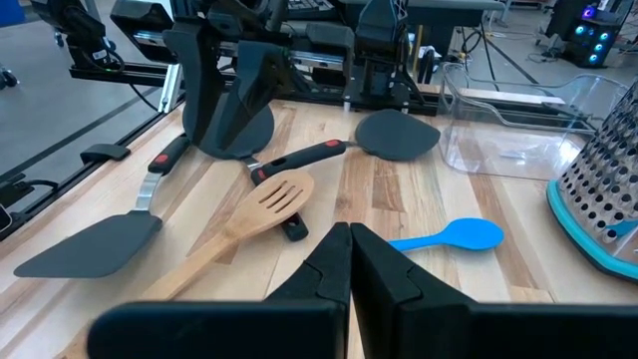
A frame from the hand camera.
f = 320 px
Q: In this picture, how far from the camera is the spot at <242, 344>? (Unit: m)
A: It's about 0.035 metres away.
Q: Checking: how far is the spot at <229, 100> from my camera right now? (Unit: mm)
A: Maybe 231 millimetres.
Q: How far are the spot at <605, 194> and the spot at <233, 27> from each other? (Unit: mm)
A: About 373 millimetres, straight-line.
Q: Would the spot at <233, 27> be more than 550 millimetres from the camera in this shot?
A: no
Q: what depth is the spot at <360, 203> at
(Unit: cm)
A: Roughly 39.2 centimetres from the viewpoint.
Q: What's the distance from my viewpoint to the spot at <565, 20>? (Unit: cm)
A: About 407.7 centimetres.
